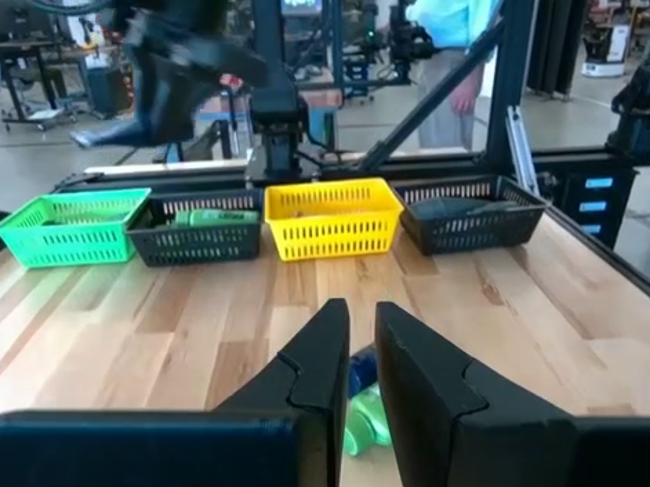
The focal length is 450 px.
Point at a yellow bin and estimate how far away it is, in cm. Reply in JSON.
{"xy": [331, 218], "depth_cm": 48.9}
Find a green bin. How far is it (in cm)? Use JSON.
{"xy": [65, 231], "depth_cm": 50.0}
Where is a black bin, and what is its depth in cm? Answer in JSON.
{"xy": [491, 228], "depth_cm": 50.5}
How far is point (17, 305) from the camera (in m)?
0.459
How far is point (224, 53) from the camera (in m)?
0.309
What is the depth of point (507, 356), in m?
0.361
